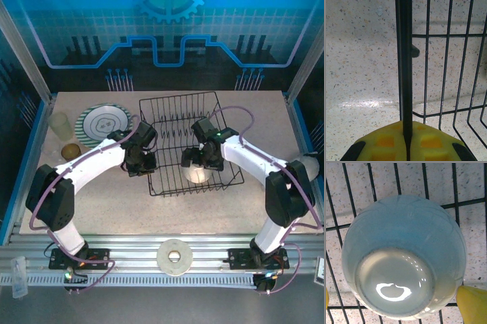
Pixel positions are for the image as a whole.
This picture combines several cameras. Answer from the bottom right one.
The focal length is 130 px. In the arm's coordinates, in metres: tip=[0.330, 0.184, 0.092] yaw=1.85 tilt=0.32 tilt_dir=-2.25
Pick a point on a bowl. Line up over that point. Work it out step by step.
Bowl: at (404, 256)
Going straight down, the gripper lands at: (392, 293)
Error right in the image ~ 0.010 m
Error up in the image ~ 0.030 m
Image right, in the arm's axes = (cos(yaw), sin(yaw)) = (cos(1.85), sin(1.85)) = (-0.276, 0.961)
Image up, in the arm's axes = (-sin(yaw), cos(yaw)) = (-0.961, -0.276)
Move = error right * image right + error up * image up = 0.010 * (-0.276, 0.961) + 0.030 * (-0.961, -0.276) = (-0.032, 0.001) m
Goal = tip + move = (0.330, 0.184) + (-0.032, 0.001) = (0.298, 0.185) m
Length of the move = sqrt((-0.032)**2 + 0.001**2) = 0.032 m
Lined up before the move (within 0.02 m)? 0.032 >= 0.02, so no
